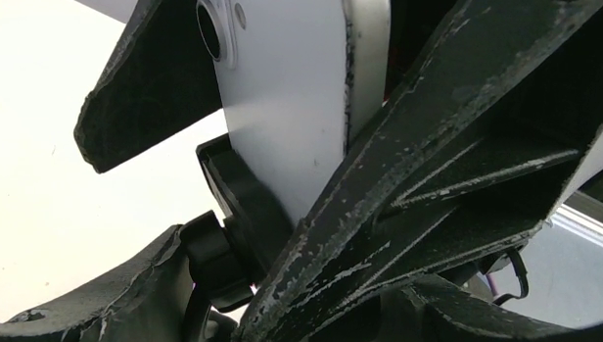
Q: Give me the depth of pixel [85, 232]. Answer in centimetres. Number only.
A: 34.5
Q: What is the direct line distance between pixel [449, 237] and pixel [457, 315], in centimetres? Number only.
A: 2.6
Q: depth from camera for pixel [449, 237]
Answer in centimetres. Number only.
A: 9.7
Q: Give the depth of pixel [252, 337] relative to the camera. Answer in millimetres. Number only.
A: 80
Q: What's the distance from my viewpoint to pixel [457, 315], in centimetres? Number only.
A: 7.4
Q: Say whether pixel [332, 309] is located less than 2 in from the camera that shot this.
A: No
